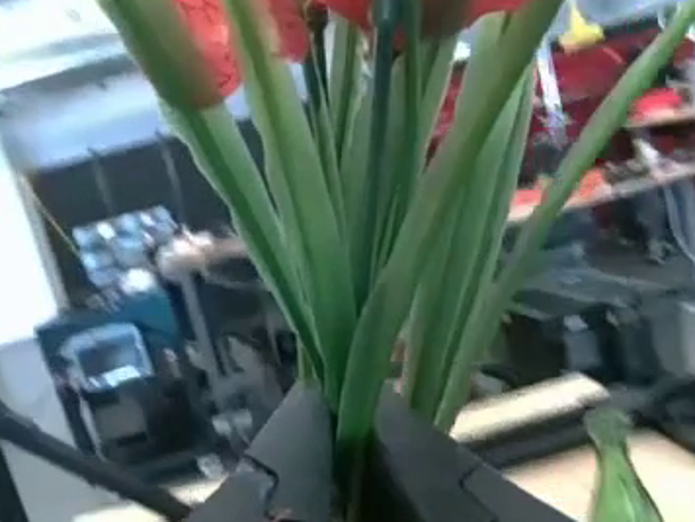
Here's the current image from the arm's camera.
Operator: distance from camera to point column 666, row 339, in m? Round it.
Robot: 2.32 m
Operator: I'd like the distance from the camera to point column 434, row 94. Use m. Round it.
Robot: 0.09 m
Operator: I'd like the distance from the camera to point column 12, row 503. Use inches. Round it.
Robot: 25 in
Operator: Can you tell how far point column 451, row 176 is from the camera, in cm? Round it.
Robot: 9 cm
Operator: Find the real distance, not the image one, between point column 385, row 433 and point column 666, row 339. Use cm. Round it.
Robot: 251 cm
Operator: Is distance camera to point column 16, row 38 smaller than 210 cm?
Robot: No
